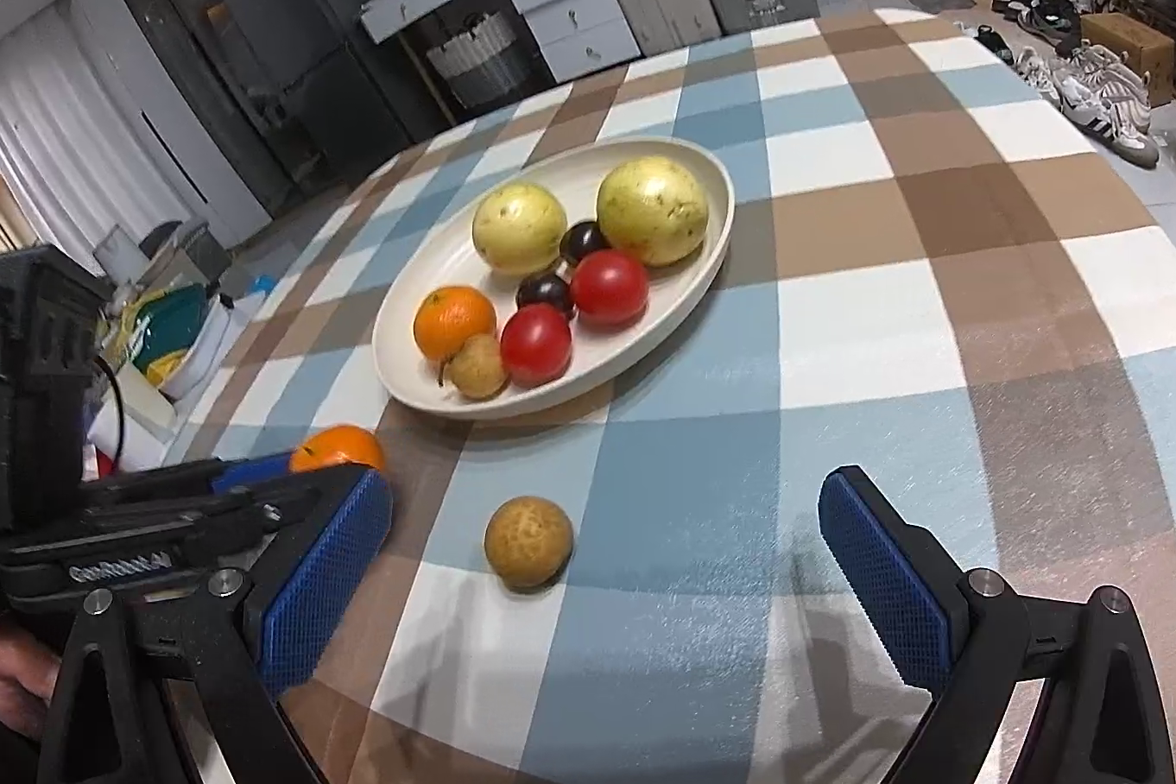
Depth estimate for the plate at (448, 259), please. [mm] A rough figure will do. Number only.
319
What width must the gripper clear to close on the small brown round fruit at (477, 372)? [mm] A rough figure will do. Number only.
23
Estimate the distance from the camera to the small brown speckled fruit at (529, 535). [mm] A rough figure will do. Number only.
148
